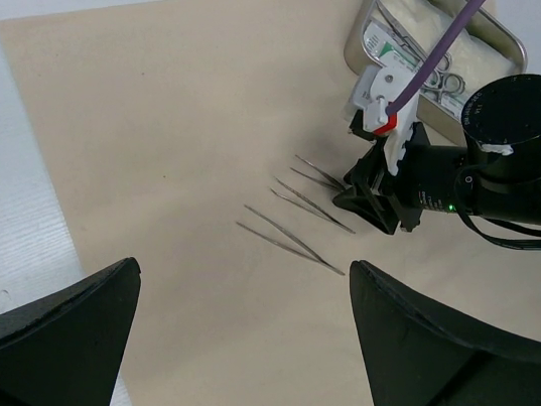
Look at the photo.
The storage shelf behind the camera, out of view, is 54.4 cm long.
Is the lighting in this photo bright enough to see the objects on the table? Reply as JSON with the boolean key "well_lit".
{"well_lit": true}

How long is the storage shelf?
The storage shelf is 54.4 cm long.

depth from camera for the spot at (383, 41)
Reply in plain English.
Maybe 49.4 centimeters.

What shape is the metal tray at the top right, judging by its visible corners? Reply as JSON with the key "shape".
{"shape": "rectangular with rounded corners"}

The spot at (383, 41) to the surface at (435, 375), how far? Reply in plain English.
They're about 48.8 centimeters apart.

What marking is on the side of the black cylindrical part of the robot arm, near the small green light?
Small pale lettering

